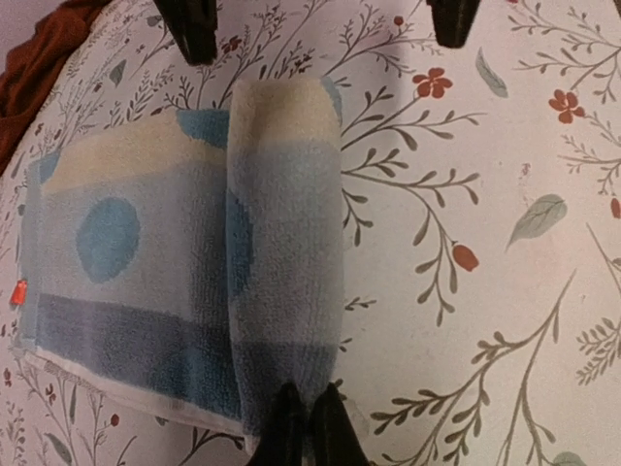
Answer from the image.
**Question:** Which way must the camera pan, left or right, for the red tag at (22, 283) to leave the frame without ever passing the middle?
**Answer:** Right

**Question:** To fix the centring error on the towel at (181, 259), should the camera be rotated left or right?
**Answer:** Left

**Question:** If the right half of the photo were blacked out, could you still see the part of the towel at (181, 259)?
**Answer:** Yes

